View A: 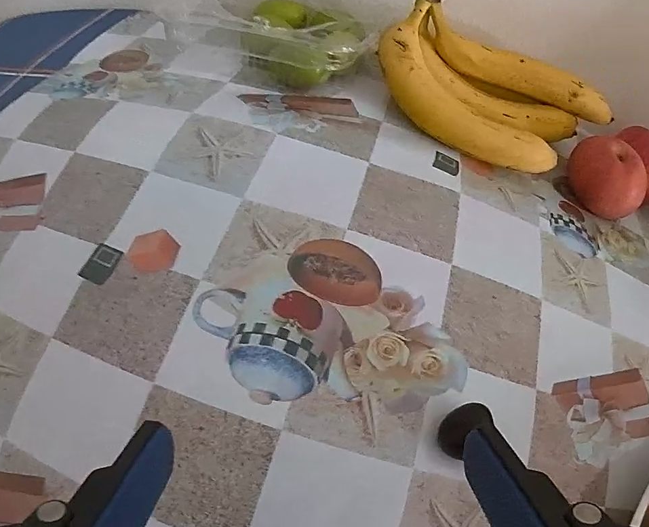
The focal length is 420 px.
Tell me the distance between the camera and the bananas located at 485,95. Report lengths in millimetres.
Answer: 318
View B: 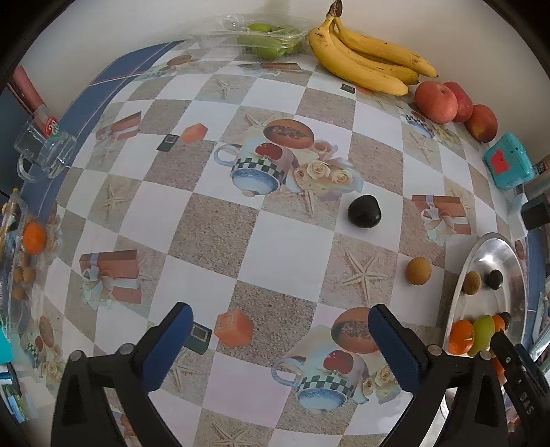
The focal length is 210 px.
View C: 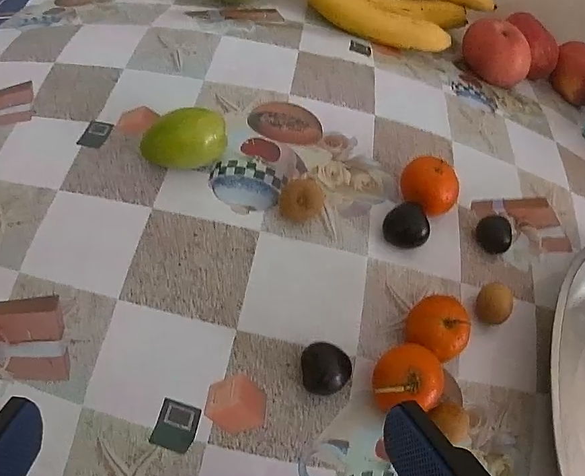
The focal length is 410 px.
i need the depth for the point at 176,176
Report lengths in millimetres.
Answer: 256
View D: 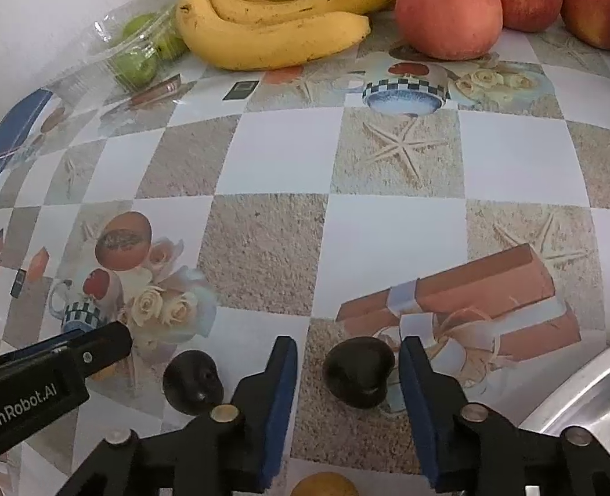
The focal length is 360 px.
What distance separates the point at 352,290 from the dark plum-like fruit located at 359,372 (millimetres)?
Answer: 41
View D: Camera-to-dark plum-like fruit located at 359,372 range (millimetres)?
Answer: 121
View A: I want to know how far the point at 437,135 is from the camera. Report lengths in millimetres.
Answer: 307
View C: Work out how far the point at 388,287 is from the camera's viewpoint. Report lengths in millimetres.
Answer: 242
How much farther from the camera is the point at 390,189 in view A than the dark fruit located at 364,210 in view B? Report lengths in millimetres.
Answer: 111
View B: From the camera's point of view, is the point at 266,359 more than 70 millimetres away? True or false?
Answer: true
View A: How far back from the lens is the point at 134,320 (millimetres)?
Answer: 202
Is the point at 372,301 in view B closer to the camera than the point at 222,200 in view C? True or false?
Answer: true
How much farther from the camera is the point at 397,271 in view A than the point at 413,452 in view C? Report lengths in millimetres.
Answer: 149
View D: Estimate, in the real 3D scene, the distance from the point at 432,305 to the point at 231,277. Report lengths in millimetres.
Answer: 95
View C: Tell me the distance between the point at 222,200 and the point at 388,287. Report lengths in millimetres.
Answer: 114
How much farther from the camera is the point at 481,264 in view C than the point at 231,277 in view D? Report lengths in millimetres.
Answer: 90
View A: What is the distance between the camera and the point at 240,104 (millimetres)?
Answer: 304
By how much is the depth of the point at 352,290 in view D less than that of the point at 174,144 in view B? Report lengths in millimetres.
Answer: 43
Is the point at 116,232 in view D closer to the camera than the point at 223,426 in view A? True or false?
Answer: false
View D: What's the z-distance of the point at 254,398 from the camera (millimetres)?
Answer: 82
